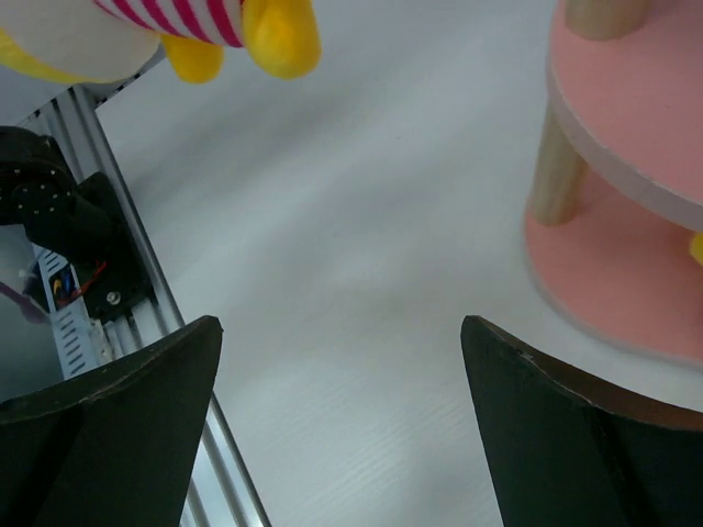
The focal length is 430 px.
I need to move sideways to line up with the toy @ (67, 41), and the move is 11.5 centimetres left.
